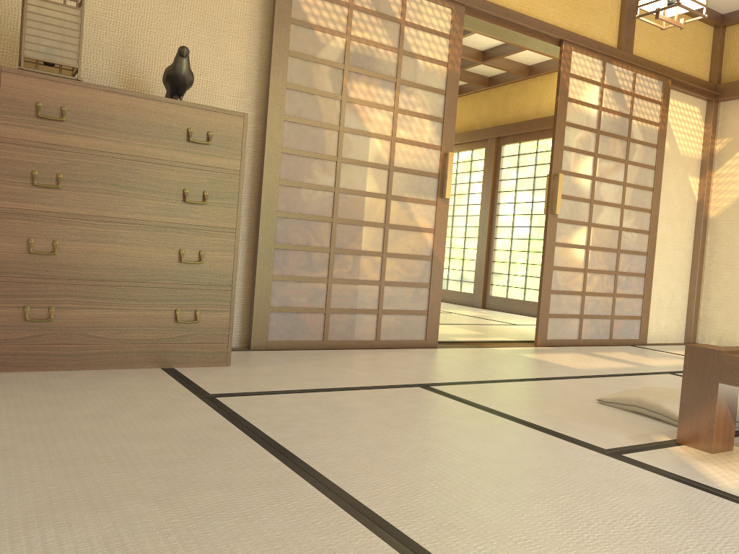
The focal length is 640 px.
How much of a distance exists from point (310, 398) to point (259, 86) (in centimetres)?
195

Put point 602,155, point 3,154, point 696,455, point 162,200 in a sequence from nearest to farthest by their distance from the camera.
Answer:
point 696,455 < point 3,154 < point 162,200 < point 602,155

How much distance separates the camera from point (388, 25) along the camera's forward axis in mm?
3914

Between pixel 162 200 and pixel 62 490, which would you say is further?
pixel 162 200

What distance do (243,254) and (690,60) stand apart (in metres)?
4.49

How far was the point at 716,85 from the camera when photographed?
228 inches

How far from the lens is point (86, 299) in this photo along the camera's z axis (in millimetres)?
2674

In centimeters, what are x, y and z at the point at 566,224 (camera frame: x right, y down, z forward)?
(150, -40, 486)

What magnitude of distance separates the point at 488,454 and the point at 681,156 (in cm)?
476

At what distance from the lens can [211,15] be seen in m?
3.44

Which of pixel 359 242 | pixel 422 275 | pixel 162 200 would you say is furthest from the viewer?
pixel 422 275

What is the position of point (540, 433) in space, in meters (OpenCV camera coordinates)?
(0.60, 0.55, 2.24)

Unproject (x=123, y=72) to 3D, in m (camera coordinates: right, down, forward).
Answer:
(-1.24, -1.03, 3.23)

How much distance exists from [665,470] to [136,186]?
2.28 metres

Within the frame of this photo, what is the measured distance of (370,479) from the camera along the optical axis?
1.65 metres

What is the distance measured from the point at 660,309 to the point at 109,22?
4897 millimetres

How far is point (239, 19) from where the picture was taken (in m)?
3.53

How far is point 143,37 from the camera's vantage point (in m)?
3.27

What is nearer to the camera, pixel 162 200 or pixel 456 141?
pixel 162 200

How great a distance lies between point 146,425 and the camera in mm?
1969

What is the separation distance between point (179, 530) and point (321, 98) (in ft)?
9.47

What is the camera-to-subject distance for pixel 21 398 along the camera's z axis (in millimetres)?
2164

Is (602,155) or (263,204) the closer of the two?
(263,204)
